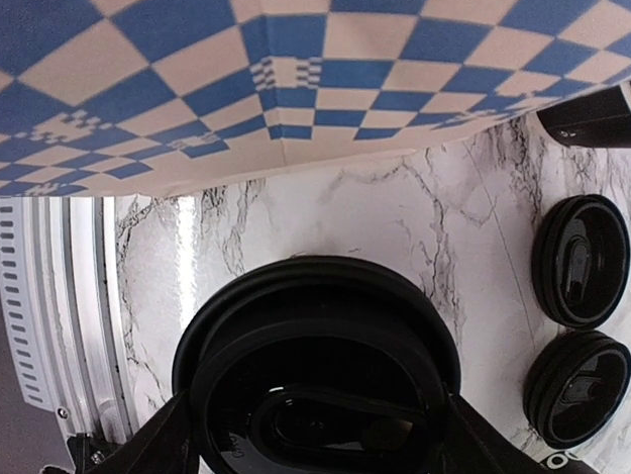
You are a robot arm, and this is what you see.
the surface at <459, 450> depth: 7.2 cm
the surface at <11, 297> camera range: 19.9 cm
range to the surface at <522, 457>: 5.5 cm
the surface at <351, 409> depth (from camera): 8.9 cm
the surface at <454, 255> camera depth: 20.6 cm
